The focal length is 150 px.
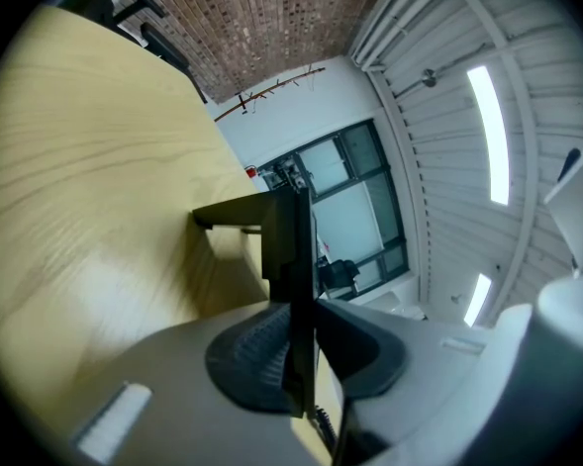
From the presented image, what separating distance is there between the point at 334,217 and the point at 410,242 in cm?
187.8

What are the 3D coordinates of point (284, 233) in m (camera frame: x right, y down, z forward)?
(-0.005, 0.001, 0.100)

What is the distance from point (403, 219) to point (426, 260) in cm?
114.4

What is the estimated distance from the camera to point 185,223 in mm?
122

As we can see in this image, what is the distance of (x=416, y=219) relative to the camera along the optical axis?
2.26m

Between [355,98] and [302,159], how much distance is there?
133.4 centimetres

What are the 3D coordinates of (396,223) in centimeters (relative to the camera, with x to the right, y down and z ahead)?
(223.0, -20.3, 275.9)

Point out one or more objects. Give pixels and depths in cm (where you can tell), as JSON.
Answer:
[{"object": "phone", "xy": [286, 246], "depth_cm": 10.0}, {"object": "table", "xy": [89, 209]}]

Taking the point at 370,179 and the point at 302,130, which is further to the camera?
the point at 370,179

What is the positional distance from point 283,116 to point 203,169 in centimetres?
228.2

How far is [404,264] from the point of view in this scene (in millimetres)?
3140

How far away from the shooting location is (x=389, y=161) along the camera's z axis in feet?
7.36

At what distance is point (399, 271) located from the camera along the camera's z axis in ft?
10.29

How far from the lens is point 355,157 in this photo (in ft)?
7.55

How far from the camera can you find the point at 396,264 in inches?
122.62

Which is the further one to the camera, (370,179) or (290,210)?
(370,179)

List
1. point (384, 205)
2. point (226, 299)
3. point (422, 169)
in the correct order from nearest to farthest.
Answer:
point (226, 299) → point (422, 169) → point (384, 205)

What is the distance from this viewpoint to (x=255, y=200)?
119mm
